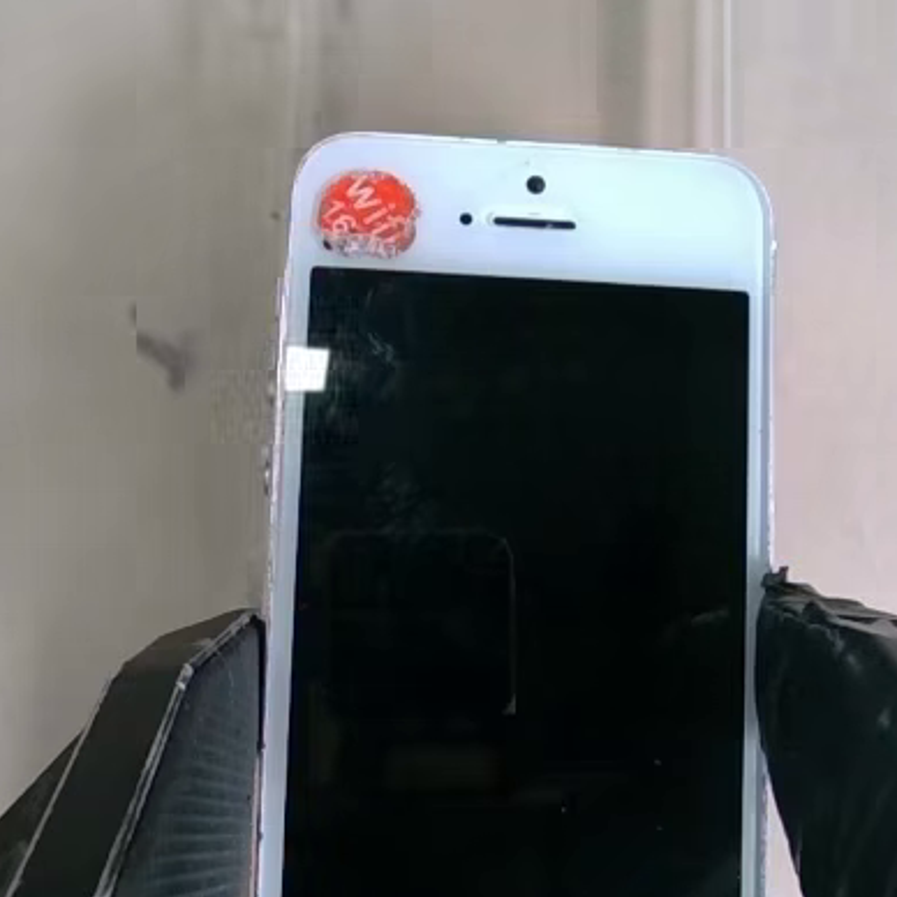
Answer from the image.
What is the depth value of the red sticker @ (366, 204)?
about 0.102 metres
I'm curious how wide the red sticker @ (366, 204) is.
about 0.011 metres
